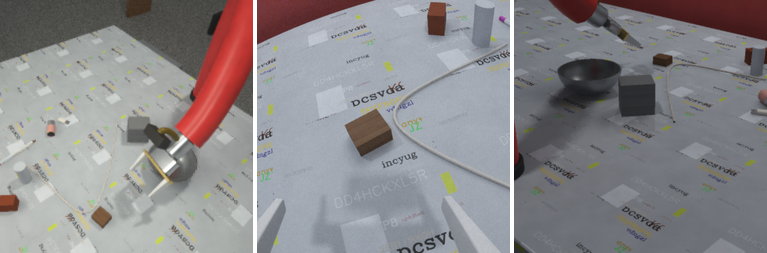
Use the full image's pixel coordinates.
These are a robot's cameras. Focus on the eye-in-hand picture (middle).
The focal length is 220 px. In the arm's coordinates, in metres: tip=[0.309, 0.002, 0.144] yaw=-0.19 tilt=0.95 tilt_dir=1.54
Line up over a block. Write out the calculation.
Block: at (369, 132)
Going straight down, the gripper lands at: (384, 231)
Error right in the picture ≈ -0.007 m
Error up in the picture ≈ 0.096 m
Picture right, in the arm's axes = (cos(yaw), sin(yaw)) = (cos(-0.19), sin(-0.19)) = (0.982, -0.189)
Picture up, in the arm's axes = (-sin(yaw), cos(yaw)) = (0.189, 0.982)
Move = error right × picture right + error up × picture up = -0.007 × (0.982, -0.189) + 0.096 × (0.189, 0.982) = (0.011, 0.096) m
Goal = tip + move = (0.309, 0.002) + (0.011, 0.096) = (0.320, 0.098) m
Length of the move = √(0.011² + 0.096²) = 0.097 m
Lined up to begin with (within 0.02 m)? 0.097 ≥ 0.02, so no
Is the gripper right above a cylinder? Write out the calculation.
Cylinder: at (482, 23)
Going straight down, the gripper lands at: (384, 231)
Error right in the picture ≈ 0.167 m
Error up in the picture ≈ 0.239 m
Picture right, in the arm's axes = (cos(yaw), sin(yaw)) = (cos(-0.19), sin(-0.19)) = (0.982, -0.189)
Picture up, in the arm's axes = (-sin(yaw), cos(yaw)) = (0.189, 0.982)
Move = error right × picture right + error up × picture up = 0.167 × (0.982, -0.189) + 0.239 × (0.189, 0.982) = (0.209, 0.203) m
Goal = tip + move = (0.309, 0.002) + (0.209, 0.203) = (0.518, 0.205) m
Length of the move = √(0.209² + 0.203²) = 0.291 m
Lined up (within 0.02 m)? 0.291 ≥ 0.02, so no
